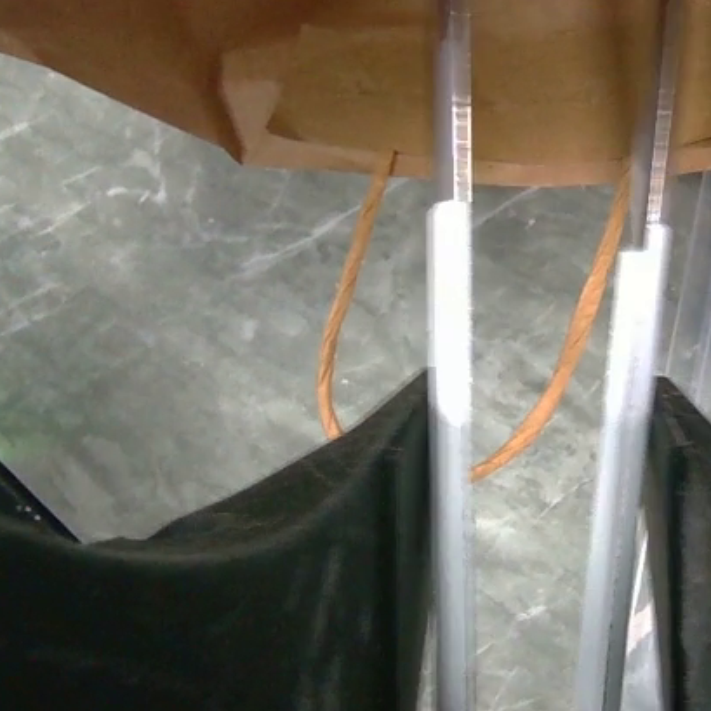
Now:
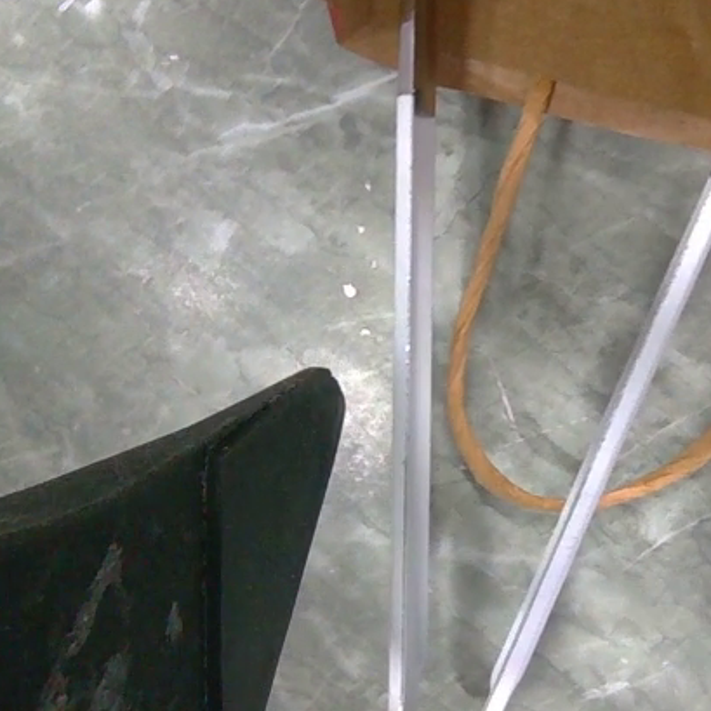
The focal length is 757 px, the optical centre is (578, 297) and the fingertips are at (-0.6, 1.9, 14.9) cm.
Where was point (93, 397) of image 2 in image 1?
[173, 446]
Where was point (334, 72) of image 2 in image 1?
[311, 216]
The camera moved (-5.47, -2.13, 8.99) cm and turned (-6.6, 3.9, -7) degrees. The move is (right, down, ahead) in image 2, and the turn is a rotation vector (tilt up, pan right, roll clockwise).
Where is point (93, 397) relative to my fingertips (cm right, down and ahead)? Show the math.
In image 1: (173, 446)
Lens distortion: small
Corrected for the turn = (173, 446) rotated by (6.6, -3.9, 7) degrees = (99, 307)
Disparity in y = 307 - 397 = -90 px
Pixels from centre = 307 - 297 = 10 px
Depth = (focal length * move down - pixels from centre * move ahead) / disparity = (757 * (-2.13) - 10 * 8.99) / (-90) = (-1612.41 - 89.9) / (-90) = -1702.31 / (-90) = 18.9 cm
Right of the camera: about -12.3 cm
Down from the camera: about 2.5 cm
From the fingertips = (right, down, depth) - fingertips = (-12.3, 2.5, 18.9) - (-0.6, 1.9, 14.9) = (-11.7, 0.6, 4.0) cm
Between the fingers? no
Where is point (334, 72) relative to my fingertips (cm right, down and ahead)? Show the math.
In image 1: (311, 216)
Lens distortion: small
Corrected for the turn = (311, 216) rotated by (6.6, -3.9, 7) degrees = (263, 86)
Disparity in x = 263 - 334 = -71 px
Pixels from centre = 263 - 578 = -315 px
Depth = (focal length * move right - pixels from centre * move ahead) / disparity = (757 * (-5.47) - (-315) * 8.99) / (-71) = (-4140.79 - (-2831.85)) / (-71) = -1308.94 / (-71) = 18.4 cm
Right of the camera = (x - centre x) * depth / focal length = (334 - 578) * 18.4 / 757 = -5.9 cm
Down from the camera = (y - centre y) * depth / focal length = (72 - 297) * 18.4 / 757 = -5.5 cm
From the fingertips = (right, down, depth) - fingertips = (-5.9, -5.5, 18.4) - (-0.6, 1.9, 14.9) = (-5.3, -7.4, 3.5) cm
Between the fingers? no
